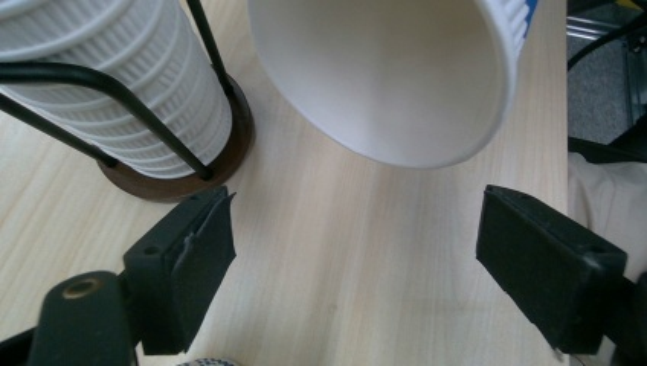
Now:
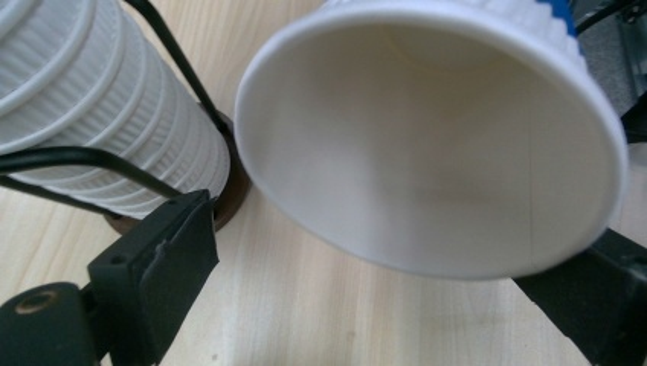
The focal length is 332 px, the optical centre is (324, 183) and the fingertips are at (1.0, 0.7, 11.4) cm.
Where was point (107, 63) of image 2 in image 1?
out of view
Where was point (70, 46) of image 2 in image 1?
out of view
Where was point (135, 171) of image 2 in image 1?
[141, 108]
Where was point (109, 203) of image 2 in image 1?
[104, 142]
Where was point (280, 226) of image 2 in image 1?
[274, 194]
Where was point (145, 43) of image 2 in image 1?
out of view
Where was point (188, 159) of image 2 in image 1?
[192, 110]
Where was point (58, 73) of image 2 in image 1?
out of view
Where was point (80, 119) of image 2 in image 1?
[91, 39]
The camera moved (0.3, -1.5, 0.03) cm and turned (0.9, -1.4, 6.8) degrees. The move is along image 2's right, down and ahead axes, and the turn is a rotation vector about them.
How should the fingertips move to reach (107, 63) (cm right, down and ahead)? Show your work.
Same point in image 1: out of view, so can't triangulate
Depth ≈ 11.0 cm
Right of the camera = (x − centre x) × depth ÷ focal length = (107 − 324) × 11.0 ÷ 332 = -7.2 cm
Down from the camera = (y − centre y) × depth ÷ focal length = (63 − 183) × 11.0 ÷ 332 = -4.0 cm
Offset = (right, down, depth) − fingertips = (-7.2, -4.0, 11.0) − (1.0, 0.7, 11.4) = (-8.2, -4.7, -0.4) cm
Would the fingertips close on that exact spot? no
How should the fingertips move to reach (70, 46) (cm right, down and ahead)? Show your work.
Same point in image 1: out of view, so can't triangulate
Depth ≈ 9.6 cm
Right of the camera = (x − centre x) × depth ÷ focal length = (70 − 324) × 9.6 ÷ 332 = -7.3 cm
Down from the camera = (y − centre y) × depth ÷ focal length = (46 − 183) × 9.6 ÷ 332 = -4.0 cm
Offset = (right, down, depth) − fingertips = (-7.3, -4.0, 9.6) − (1.0, 0.7, 11.4) = (-8.3, -4.7, -1.8) cm
Would the fingertips close on that exact spot? no
